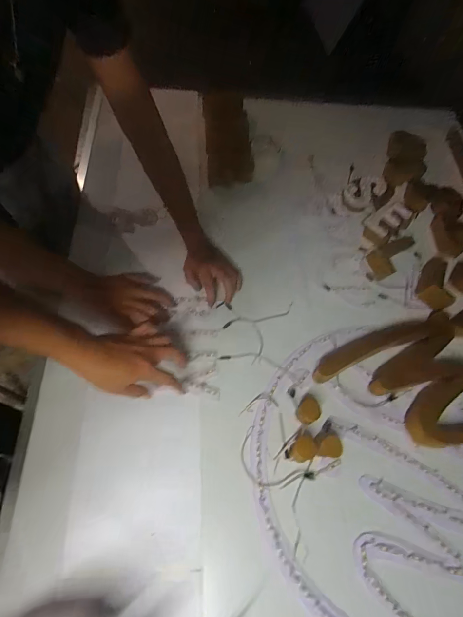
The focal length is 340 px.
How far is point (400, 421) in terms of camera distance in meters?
0.595

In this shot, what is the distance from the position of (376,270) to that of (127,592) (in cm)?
71.2

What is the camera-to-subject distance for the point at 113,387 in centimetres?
47.4

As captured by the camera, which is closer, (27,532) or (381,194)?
(27,532)

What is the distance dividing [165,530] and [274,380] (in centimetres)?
28.4

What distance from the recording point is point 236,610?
464mm

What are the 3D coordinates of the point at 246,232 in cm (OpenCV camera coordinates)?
(3.6, -18.0, 81.2)

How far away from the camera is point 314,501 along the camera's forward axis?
1.743 ft

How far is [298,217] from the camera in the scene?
830 mm

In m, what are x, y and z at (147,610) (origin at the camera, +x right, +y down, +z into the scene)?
(-0.110, 0.399, 0.455)

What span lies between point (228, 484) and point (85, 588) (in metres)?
0.228

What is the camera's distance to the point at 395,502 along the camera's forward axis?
54.0 centimetres

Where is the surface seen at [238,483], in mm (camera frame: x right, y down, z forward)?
(11, 273, 537)

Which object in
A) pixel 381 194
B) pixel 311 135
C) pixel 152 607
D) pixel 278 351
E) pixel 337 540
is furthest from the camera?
pixel 311 135

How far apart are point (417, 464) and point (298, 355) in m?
0.260

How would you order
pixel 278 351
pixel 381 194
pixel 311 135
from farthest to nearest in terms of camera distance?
pixel 311 135 > pixel 381 194 > pixel 278 351

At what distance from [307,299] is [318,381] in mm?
177

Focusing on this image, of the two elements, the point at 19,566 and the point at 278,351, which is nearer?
the point at 19,566

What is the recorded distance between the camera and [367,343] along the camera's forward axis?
663mm

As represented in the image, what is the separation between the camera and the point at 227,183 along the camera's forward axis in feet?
2.868

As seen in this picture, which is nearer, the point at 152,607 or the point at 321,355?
the point at 152,607

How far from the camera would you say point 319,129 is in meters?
1.194

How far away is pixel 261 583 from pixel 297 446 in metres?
0.187
